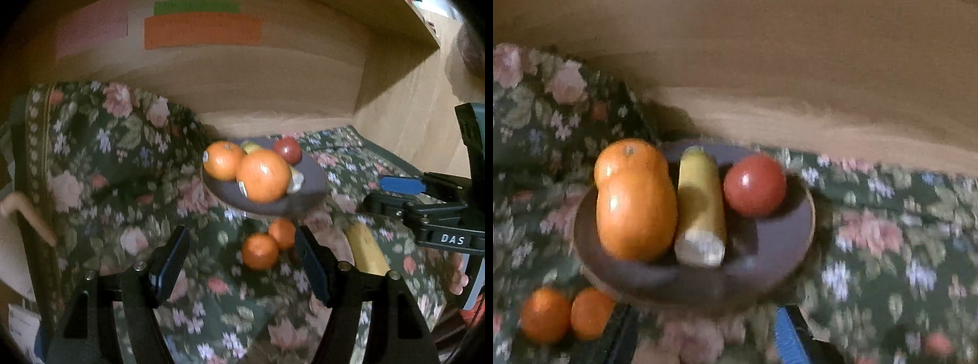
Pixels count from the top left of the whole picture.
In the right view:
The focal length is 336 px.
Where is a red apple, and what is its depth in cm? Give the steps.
Pixel: (754, 184)
Opposite edges: (754, 152), (754, 218)
Apparent size = 218 - 152 = 66 px
Real size ≈ 5.1 cm
Depth = focal length × real size / apparent size = 336 × 5.1 / 66 = 26.0 cm
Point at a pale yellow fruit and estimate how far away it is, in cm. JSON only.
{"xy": [701, 204], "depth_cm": 23.8}
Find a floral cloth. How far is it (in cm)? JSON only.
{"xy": [903, 262], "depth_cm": 23.3}
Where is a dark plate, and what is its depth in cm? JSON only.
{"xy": [767, 253], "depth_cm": 24.1}
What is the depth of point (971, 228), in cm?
24.8
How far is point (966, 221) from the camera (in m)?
0.248
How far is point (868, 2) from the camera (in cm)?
22.1
